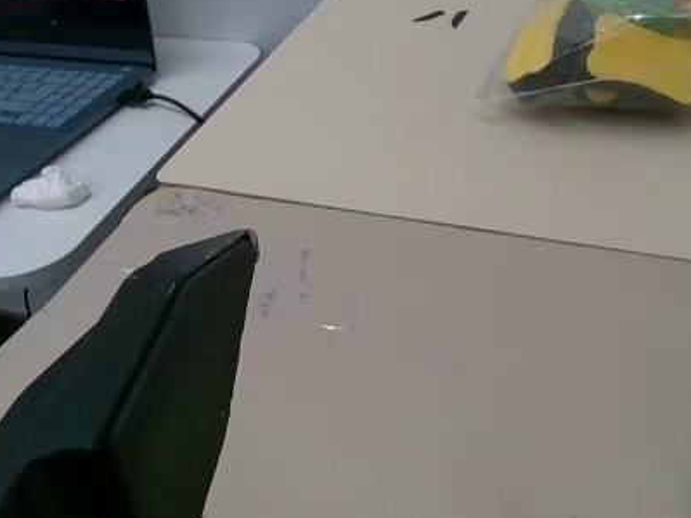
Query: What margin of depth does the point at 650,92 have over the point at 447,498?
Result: The point at 650,92 is farther by 0.144 m.
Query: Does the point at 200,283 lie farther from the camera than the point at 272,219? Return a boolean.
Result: False
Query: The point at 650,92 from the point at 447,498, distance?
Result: Just about 0.253 m.
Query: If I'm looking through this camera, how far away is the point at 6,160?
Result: Approximately 0.521 m.
